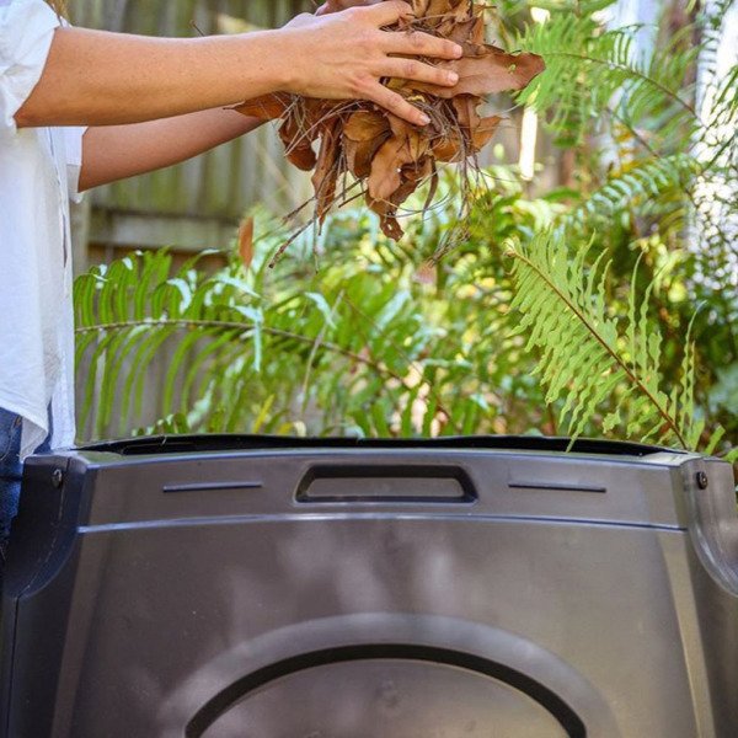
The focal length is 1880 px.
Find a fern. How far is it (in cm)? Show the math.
Position in the image: (599, 348)
Edges: (511, 245), (685, 447)
Apparent span = sqrt((685 - 511)^2 + (447 - 245)^2) = 267 px
True span: about 29.9 cm
Distance = focal length * true span / apparent span = 1880 * 29.9 / 267 = 210.5 cm
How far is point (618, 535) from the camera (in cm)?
171.5
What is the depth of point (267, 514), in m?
1.704
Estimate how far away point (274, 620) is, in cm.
168.4
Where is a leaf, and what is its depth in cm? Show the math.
Position in the image: (486, 74)
Edges: (407, 86), (544, 64)
Apparent span = sqrt((544 - 407)^2 + (86 - 64)^2) = 139 px
True span: about 14.5 cm
Distance = focal length * true span / apparent span = 1880 * 14.5 / 139 = 196.1 cm
